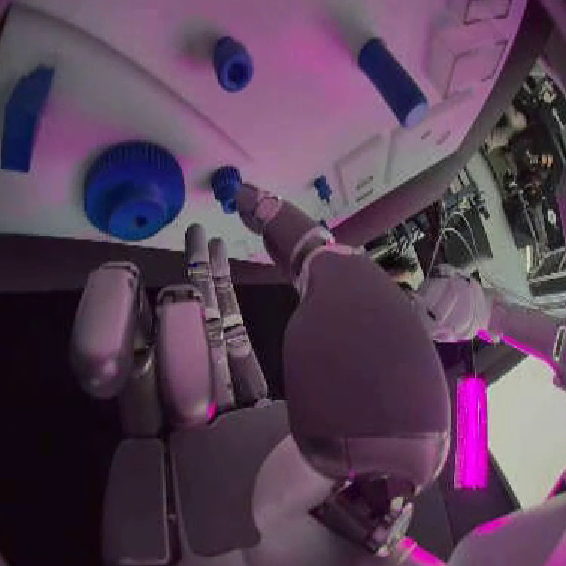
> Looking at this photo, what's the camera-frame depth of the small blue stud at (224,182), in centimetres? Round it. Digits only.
12
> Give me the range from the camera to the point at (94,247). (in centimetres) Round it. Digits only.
12
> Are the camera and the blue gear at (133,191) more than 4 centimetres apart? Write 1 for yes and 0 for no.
1
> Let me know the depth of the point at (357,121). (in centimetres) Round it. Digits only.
13
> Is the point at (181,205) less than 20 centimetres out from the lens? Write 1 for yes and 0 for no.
1
